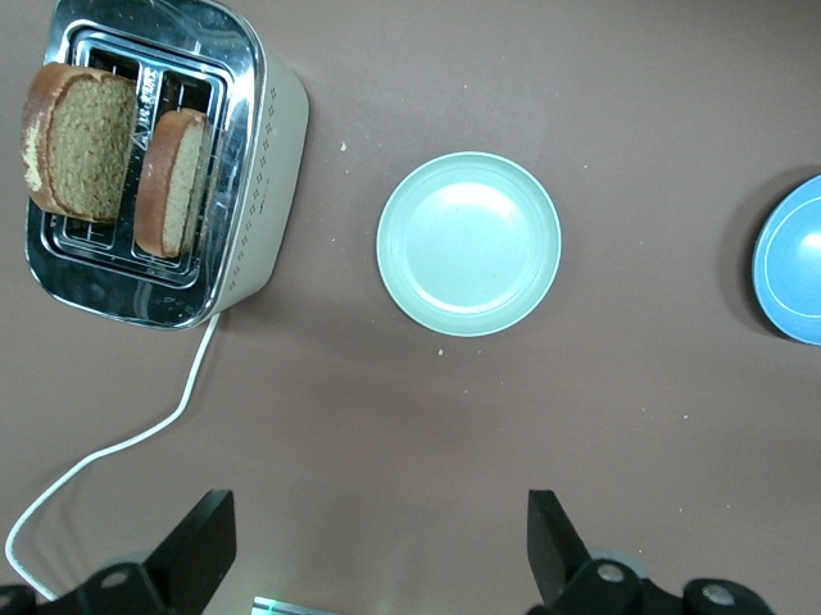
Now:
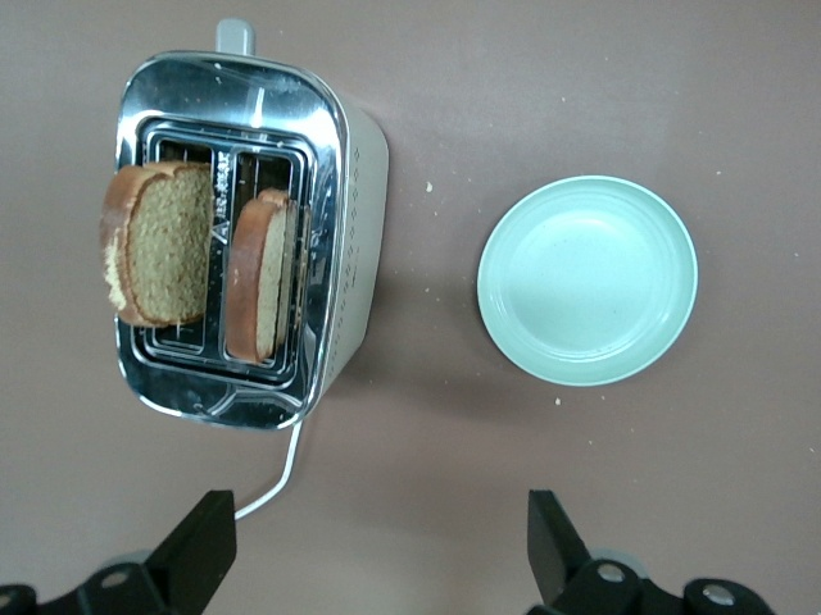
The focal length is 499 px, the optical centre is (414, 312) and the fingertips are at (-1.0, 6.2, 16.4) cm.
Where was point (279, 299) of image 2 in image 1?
[189, 206]
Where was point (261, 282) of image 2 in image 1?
[173, 181]
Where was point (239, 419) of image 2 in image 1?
[139, 315]
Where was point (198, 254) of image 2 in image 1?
[117, 161]
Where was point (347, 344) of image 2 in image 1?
[251, 270]
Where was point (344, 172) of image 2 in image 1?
[258, 102]
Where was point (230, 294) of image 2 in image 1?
[142, 185]
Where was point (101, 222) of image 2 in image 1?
[26, 105]
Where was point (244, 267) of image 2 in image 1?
[158, 162]
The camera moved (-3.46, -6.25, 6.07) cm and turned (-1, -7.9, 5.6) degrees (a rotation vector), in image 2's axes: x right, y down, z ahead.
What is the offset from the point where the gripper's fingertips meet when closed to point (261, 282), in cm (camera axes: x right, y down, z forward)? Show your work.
Match in image 1: (173, 181)
Lens distortion: small
Corrected for the turn = (173, 181) rotated by (1, 7.9, -5.6) degrees = (241, 199)
Disparity in y = 199 − 282 = -83 px
Pixels from centre = 199 − 312 = -113 px
Depth = (focal length × move down − pixels from centre × move ahead) / disparity = (499 × (-6.25) − (-113) × 6.07) / (-83) = (-3118.75 − (-685.91)) / (-83) = -2432.84 / (-83) = 29.3 cm
Right of the camera = (x − centre x) × depth / focal length = (261 − 414) × 29.3 / 499 = -9.0 cm
Down from the camera = (y − centre y) × depth / focal length = (282 − 312) × 29.3 / 499 = -1.8 cm
From the fingertips = (right, down, depth) − fingertips = (-9.0, -1.8, 29.3) − (-1.0, 6.2, 16.4) = (-8.0, -8.0, 12.9) cm
Would closing now pinch that exact spot? no
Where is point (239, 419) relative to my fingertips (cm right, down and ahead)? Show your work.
Match in image 1: (139, 315)
Lens distortion: small
Corrected for the turn = (139, 315) rotated by (1, 7.9, -5.6) degrees = (224, 328)
Disparity in y = 328 − 419 = -91 px
Pixels from centre = 328 − 312 = 16 px
Depth = (focal length × move down − pixels from centre × move ahead) / disparity = (499 × (-6.25) − 16 × 6.07) / (-91) = (-3118.75 − 97.12) / (-91) = -3215.87 / (-91) = 35.3 cm
Right of the camera = (x − centre x) × depth / focal length = (239 − 414) × 35.3 / 499 = -12.4 cm
Down from the camera = (y − centre y) × depth / focal length = (419 − 312) × 35.3 / 499 = 7.6 cm
From the fingertips = (right, down, depth) − fingertips = (-12.4, 7.6, 35.3) − (-1.0, 6.2, 16.4) = (-11.4, 1.4, 18.9) cm
Would closing now pinch that exact spot? no
